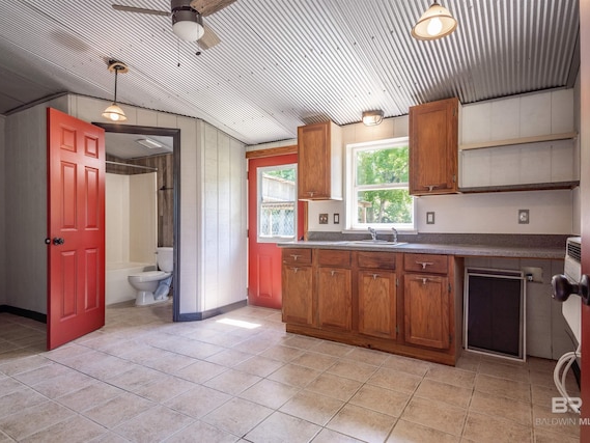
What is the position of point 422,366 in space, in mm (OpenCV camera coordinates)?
(997, 1138, 2643)

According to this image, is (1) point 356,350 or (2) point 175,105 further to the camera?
(2) point 175,105

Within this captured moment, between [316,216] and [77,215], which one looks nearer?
[77,215]

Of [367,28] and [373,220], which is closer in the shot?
[367,28]

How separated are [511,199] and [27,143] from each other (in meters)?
5.12

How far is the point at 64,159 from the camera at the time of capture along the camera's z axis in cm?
307

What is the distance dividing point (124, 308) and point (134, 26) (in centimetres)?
342

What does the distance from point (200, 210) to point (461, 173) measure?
2740 mm

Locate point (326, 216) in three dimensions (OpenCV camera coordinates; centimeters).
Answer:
(36, -6, 393)

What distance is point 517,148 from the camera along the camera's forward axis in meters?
2.85

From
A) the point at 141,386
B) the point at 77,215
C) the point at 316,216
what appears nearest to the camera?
the point at 141,386

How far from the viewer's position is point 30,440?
1.70 metres

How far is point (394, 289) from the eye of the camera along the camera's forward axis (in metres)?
2.85

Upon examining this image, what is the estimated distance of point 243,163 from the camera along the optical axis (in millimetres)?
4617

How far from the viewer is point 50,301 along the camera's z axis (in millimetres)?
2886

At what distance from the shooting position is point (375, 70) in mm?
2786

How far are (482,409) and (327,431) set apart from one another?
3.22ft

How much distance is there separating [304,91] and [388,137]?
3.34 ft

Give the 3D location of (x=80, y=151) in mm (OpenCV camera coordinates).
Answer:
(-2111, -682, 3254)

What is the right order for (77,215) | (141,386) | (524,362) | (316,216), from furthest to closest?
(316,216) > (77,215) > (524,362) > (141,386)

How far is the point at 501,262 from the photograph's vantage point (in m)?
2.92

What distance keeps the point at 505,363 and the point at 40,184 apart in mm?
4841

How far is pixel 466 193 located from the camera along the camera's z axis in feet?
10.1
